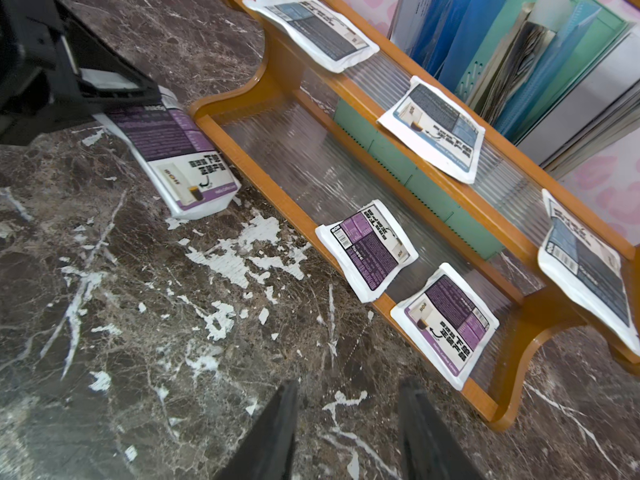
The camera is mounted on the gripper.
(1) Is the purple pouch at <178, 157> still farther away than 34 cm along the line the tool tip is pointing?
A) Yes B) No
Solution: B) No
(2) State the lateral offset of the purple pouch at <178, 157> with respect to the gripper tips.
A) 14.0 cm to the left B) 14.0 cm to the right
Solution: A) 14.0 cm to the left
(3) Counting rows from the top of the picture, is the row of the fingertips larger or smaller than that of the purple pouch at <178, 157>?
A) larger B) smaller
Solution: A) larger
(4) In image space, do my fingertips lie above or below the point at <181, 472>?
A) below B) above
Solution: B) above
